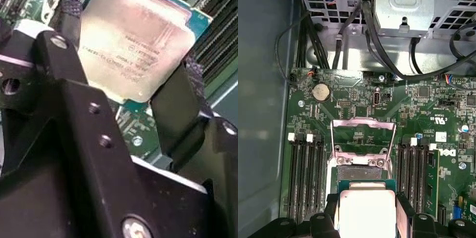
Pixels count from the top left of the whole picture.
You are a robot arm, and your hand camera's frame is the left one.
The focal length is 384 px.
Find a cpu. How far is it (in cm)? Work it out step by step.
Pixel: (141, 45)
Opposite edges: (82, 11), (176, 66)
Apparent size = √((176 − 82)² + (66 − 11)²) = 109 px
Real size ≈ 4.2 cm
Depth = focal length × real size ÷ apparent size = 384 × 4.2 ÷ 109 = 14.8 cm
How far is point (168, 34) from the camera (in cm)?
14.1
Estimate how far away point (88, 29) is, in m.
0.140
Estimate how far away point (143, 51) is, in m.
0.145
